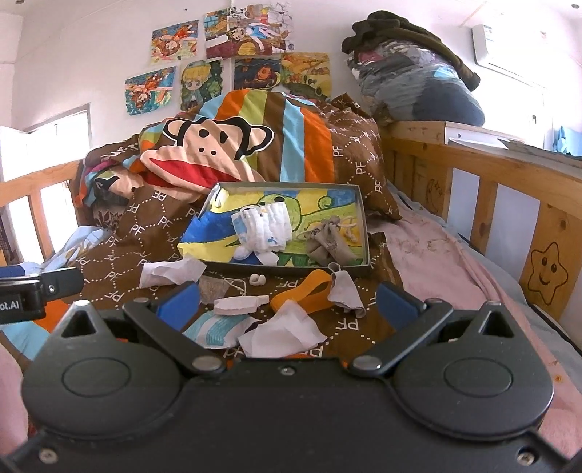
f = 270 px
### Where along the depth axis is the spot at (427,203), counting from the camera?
~814 millimeters

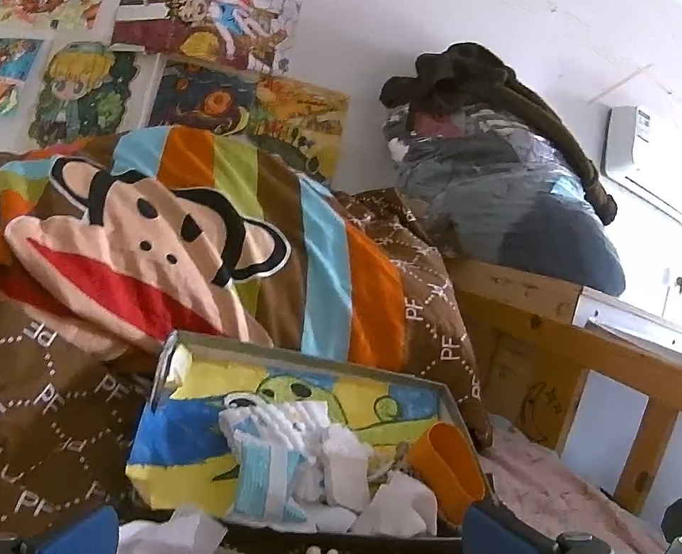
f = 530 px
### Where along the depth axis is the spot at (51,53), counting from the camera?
~1242 millimeters

